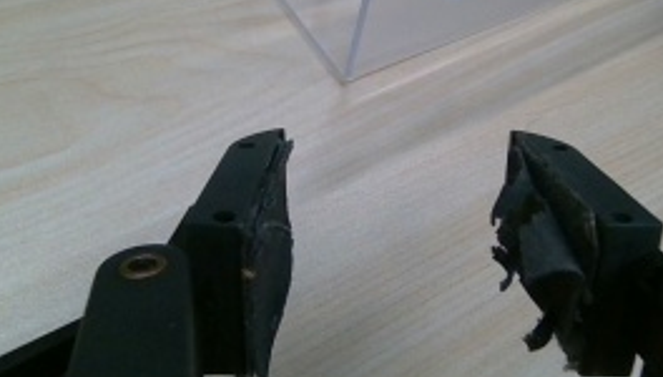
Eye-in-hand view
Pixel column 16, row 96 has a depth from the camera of 16.1 centimetres.
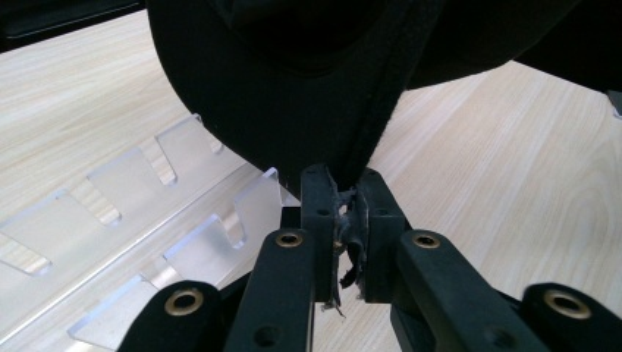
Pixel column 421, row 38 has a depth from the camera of 7.2 centimetres.
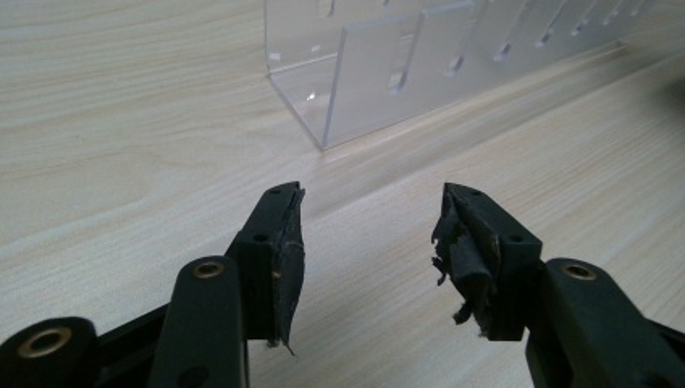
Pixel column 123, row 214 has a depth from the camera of 14.4 centimetres.
